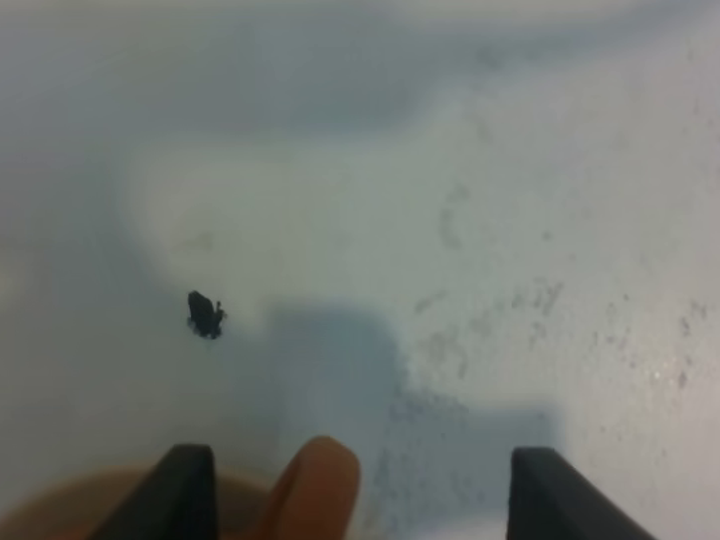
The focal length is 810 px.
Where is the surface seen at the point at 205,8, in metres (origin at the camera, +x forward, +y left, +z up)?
(0.186, 0.035, 0.060)

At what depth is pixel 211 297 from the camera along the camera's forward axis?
0.607 ft

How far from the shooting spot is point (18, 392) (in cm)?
18.8

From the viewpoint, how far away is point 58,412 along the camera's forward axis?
0.187 meters

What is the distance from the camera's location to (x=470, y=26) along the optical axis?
0.596 ft

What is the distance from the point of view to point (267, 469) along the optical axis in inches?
7.22

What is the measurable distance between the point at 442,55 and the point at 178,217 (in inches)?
2.75

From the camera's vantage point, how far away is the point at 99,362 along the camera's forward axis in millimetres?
187

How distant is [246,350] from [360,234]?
0.037 metres

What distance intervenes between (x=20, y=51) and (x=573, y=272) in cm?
13.5

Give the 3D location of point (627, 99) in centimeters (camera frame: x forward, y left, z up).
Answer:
(18.0, -5.8, 3.7)

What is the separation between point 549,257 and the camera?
0.180 metres

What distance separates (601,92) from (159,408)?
122 mm

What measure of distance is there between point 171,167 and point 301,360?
0.174ft

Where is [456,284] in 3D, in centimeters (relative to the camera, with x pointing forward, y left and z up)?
(18.0, -2.1, -0.3)

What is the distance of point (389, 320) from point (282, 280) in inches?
1.02

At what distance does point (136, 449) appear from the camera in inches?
7.34

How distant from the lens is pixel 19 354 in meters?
0.188
